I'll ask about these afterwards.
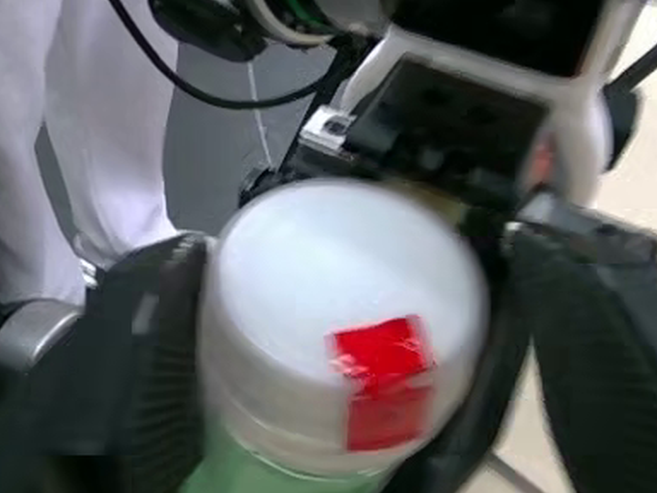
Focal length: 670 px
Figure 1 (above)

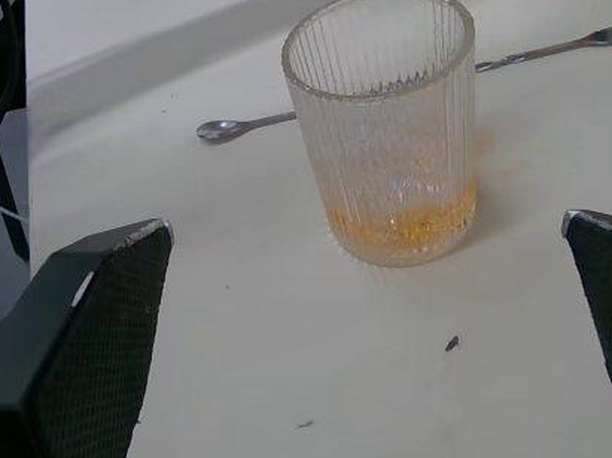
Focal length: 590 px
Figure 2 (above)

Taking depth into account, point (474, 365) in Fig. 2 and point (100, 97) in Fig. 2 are 28.4 cm apart.
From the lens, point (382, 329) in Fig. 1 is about 8.8 cm away.
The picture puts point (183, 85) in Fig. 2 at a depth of 36.5 cm.
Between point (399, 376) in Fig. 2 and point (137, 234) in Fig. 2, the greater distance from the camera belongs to point (399, 376) in Fig. 2.
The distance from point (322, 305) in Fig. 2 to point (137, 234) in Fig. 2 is 16.4 cm.
